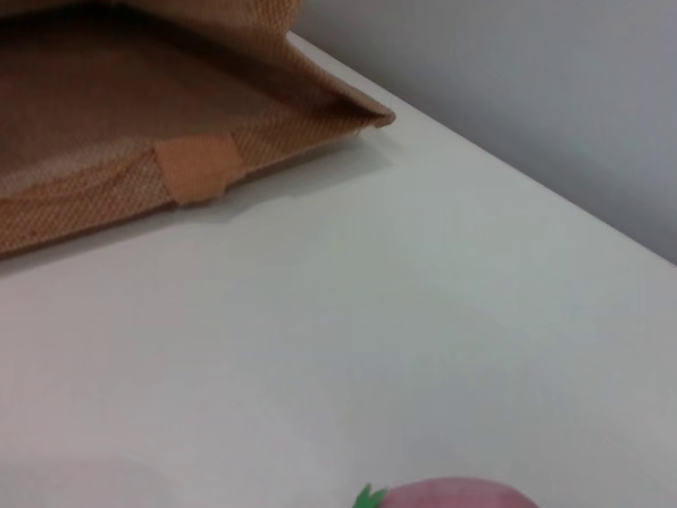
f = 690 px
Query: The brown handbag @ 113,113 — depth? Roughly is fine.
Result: 36 centimeters
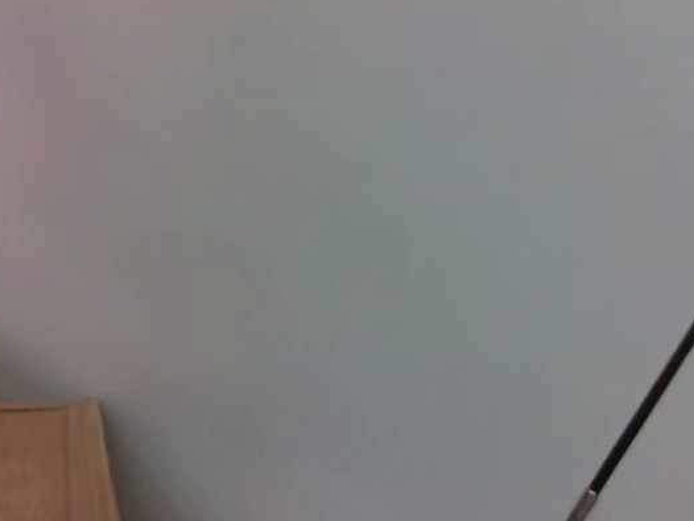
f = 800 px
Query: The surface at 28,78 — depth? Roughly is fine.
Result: 42 centimeters
